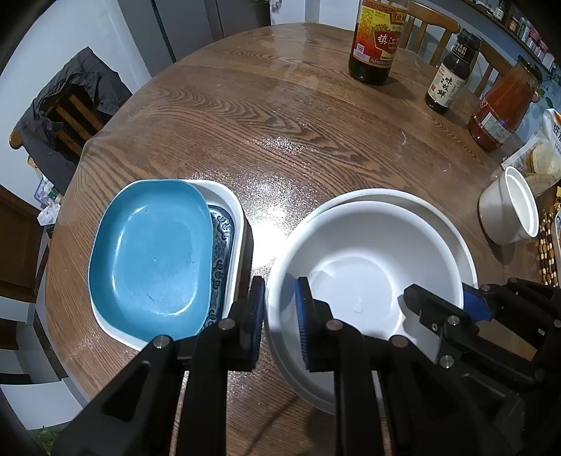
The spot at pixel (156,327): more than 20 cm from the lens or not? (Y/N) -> N
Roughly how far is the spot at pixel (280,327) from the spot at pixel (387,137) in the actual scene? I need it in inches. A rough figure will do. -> 9 in
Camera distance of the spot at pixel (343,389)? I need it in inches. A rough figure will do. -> 2 in
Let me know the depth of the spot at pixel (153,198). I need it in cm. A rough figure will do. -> 17 cm
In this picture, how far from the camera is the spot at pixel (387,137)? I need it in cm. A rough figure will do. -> 21 cm
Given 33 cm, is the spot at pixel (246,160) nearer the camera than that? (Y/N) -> Y
